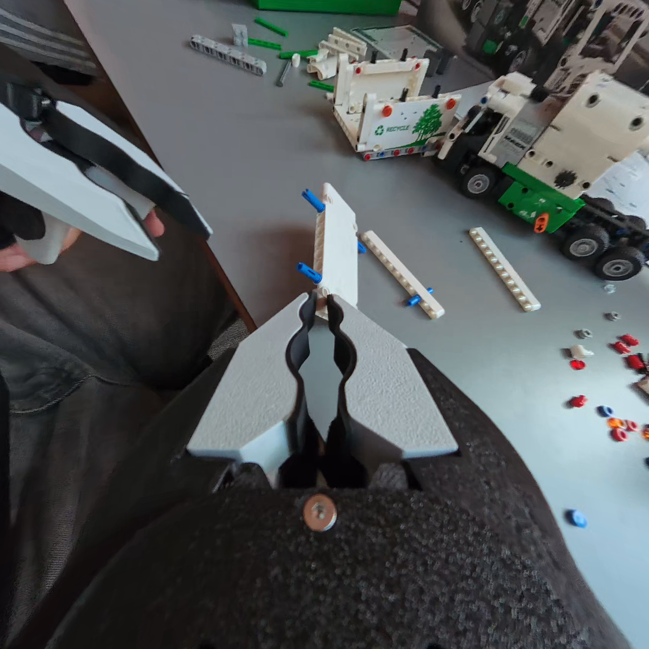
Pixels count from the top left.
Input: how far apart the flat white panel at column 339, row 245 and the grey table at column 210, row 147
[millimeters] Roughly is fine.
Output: 166 mm.
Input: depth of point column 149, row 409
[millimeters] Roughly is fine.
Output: 262 mm.
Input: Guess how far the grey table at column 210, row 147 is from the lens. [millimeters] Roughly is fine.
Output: 237 mm.
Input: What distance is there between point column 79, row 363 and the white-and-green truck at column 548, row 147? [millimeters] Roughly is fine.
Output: 454 mm.
